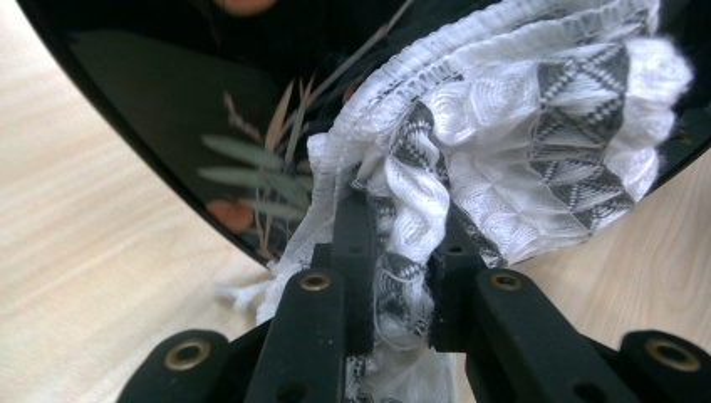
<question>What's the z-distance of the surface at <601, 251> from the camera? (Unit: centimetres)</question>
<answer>18.9 centimetres</answer>
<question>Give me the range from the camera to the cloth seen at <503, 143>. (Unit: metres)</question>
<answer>0.085 metres</answer>
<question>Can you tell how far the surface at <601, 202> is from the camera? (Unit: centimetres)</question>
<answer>8.9 centimetres</answer>
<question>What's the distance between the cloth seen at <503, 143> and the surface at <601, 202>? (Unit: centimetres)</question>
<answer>2.9 centimetres</answer>
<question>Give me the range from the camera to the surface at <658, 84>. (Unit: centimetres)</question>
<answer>6.9 centimetres</answer>
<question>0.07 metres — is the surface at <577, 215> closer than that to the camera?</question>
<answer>No</answer>
